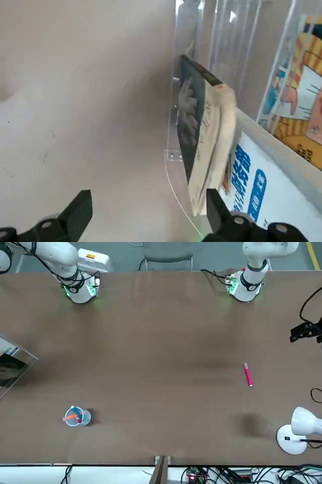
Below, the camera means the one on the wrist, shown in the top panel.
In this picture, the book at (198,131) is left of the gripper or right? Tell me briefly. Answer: Relative to my fingers, the book at (198,131) is on my right.
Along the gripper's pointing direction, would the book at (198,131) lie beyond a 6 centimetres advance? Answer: Yes.
